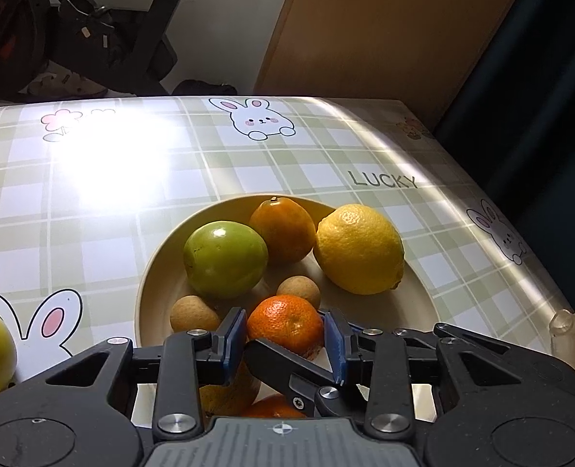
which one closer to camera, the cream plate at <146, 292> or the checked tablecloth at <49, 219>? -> the cream plate
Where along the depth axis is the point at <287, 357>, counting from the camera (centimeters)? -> ~12.3 centimeters
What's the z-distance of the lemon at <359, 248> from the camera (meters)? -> ~0.215 meters
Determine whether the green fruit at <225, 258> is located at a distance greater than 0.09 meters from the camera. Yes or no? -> yes
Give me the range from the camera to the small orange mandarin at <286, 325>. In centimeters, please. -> ~14.7 centimeters
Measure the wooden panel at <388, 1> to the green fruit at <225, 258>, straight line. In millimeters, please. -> ~446 millimeters
